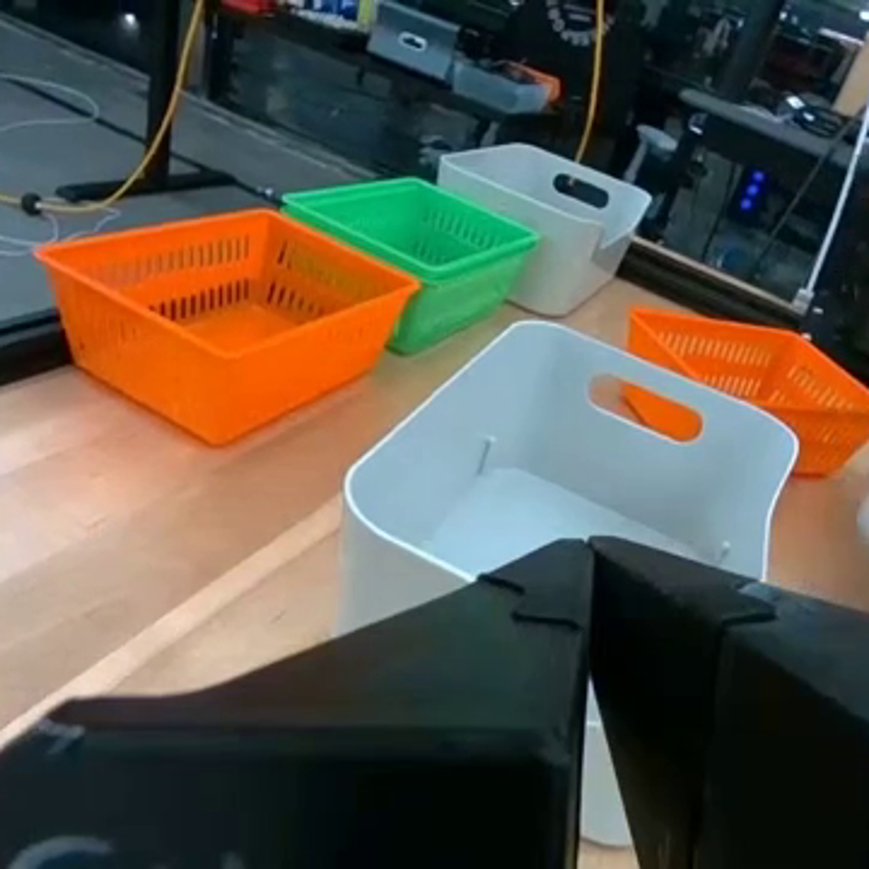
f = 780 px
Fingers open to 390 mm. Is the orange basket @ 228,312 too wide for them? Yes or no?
No.
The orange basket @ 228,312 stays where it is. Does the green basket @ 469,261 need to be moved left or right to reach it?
Left.
